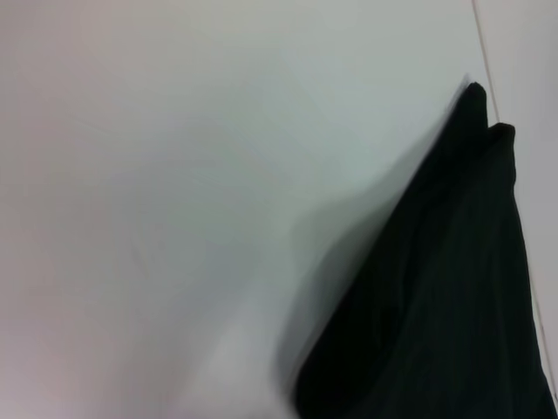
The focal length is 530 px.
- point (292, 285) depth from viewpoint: 18.5 centimeters
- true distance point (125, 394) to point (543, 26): 44.2 centimeters
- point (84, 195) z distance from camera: 12.4 centimeters
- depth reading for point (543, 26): 43.6 centimeters
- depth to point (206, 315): 15.5 centimeters
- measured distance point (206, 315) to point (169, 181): 4.1 centimeters
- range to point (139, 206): 13.5 centimeters
